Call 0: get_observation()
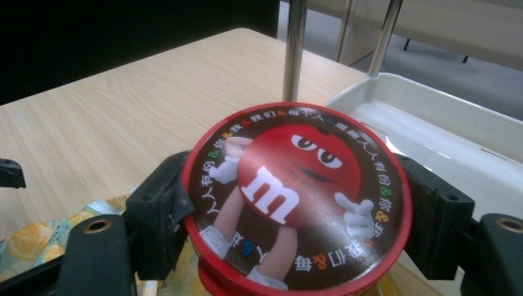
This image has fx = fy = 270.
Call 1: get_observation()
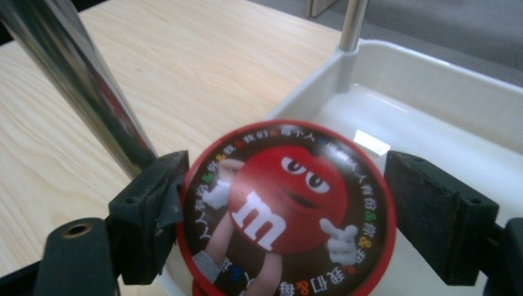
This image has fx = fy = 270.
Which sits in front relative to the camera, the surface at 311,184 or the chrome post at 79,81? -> The chrome post at 79,81.
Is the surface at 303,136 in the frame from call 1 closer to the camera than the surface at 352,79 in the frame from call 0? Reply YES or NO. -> YES.
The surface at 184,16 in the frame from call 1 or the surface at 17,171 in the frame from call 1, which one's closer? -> The surface at 17,171 in the frame from call 1.
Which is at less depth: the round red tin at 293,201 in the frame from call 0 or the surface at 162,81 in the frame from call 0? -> The round red tin at 293,201 in the frame from call 0.
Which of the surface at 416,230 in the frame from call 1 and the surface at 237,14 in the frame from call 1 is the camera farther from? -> The surface at 237,14 in the frame from call 1.
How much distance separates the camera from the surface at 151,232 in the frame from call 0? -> 2.6in.
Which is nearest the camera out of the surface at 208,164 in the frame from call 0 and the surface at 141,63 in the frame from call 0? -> The surface at 208,164 in the frame from call 0.
